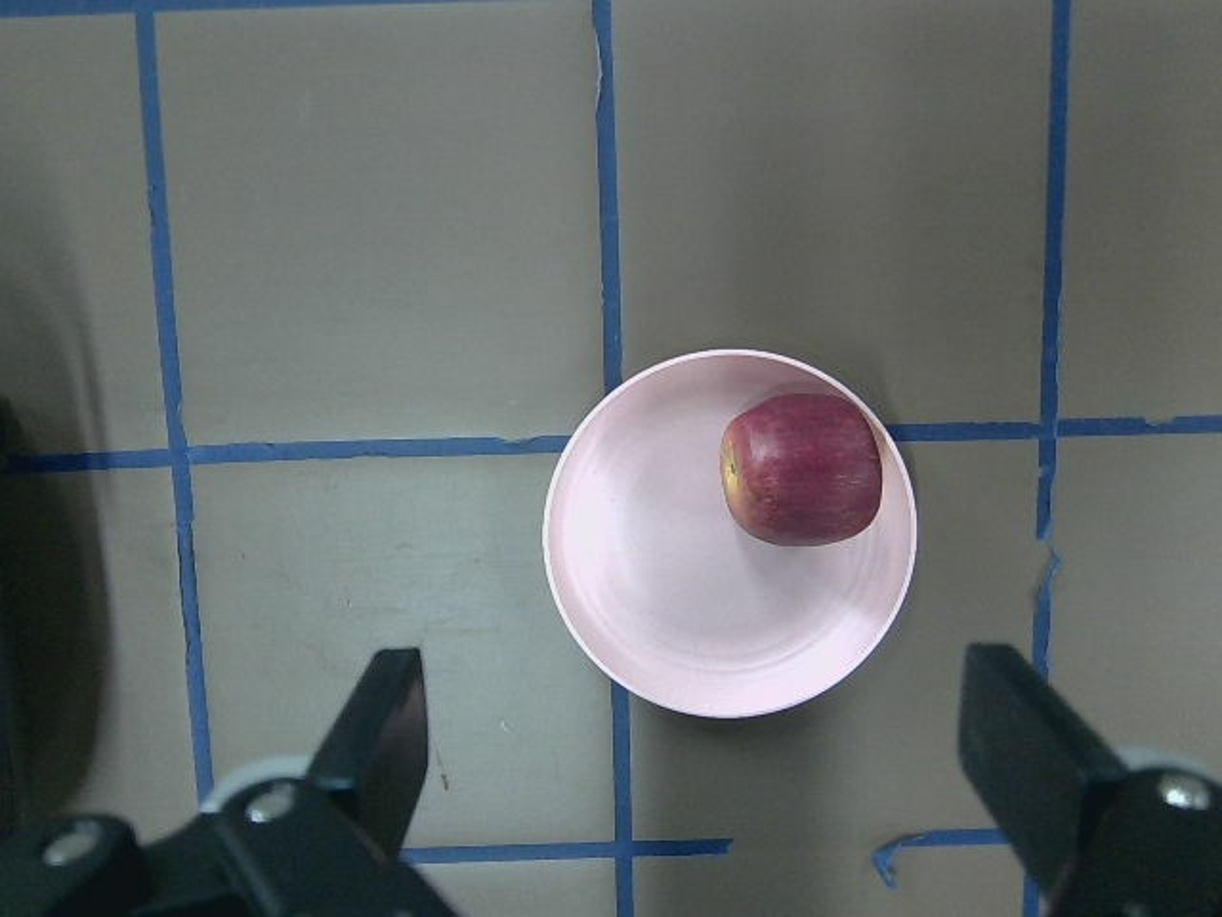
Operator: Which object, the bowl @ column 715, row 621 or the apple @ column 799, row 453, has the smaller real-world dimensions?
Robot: The apple.
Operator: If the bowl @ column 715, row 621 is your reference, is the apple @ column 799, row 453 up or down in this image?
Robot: Up.
